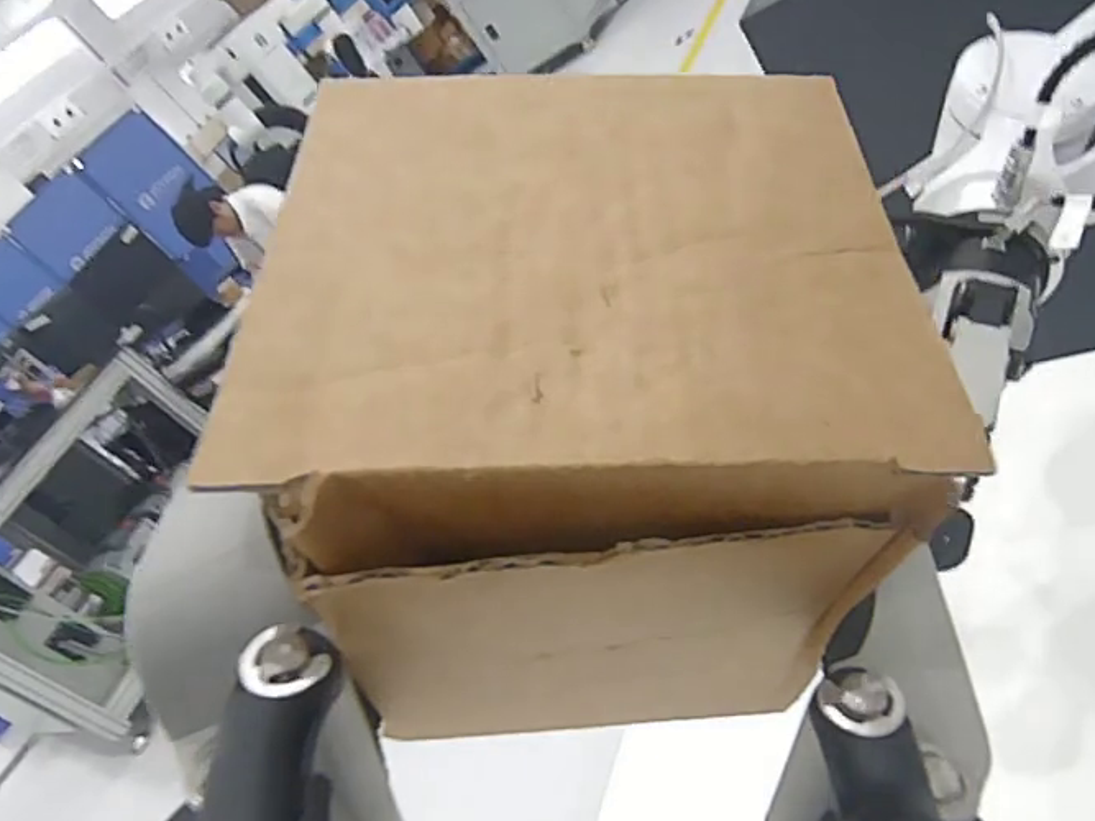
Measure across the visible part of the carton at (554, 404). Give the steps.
True size: about 8.5 cm
Opposite edges: (208, 417), (968, 390)
Size in pixels = sqrt((968 - 208)^2 + (417 - 390)^2) = 760 px
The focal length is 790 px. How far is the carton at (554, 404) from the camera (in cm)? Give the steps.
Distance = focal length * true size / size in pixels = 790 * 8.5 / 760 = 8.8 cm
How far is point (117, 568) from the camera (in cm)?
284.7
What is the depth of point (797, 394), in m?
0.088
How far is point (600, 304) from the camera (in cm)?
9.7
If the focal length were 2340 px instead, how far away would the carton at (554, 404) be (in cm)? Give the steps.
Distance = focal length * true size / size in pixels = 2340 * 8.5 / 760 = 26.2 cm
